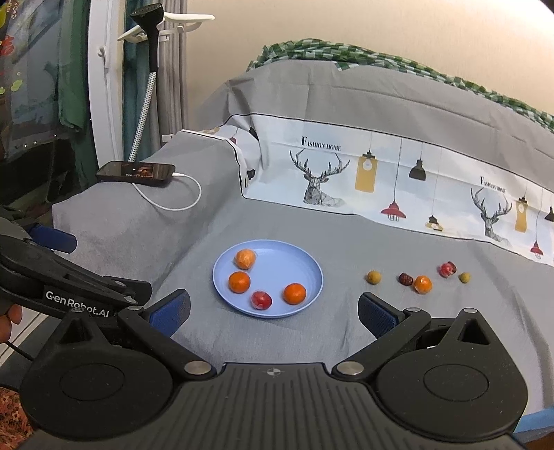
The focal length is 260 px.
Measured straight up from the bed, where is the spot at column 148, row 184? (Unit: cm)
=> 16.1
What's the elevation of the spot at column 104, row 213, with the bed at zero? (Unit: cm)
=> 15.9
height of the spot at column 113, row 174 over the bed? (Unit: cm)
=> 18.5
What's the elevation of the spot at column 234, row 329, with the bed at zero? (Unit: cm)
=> 0.0
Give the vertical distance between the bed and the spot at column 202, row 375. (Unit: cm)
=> 28.5
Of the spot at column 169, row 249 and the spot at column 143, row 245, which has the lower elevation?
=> spot at column 169, row 249
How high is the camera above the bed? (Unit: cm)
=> 34.5
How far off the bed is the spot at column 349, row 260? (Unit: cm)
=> 0.0
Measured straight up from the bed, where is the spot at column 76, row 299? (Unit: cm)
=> 25.7
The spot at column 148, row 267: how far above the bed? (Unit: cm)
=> 6.4
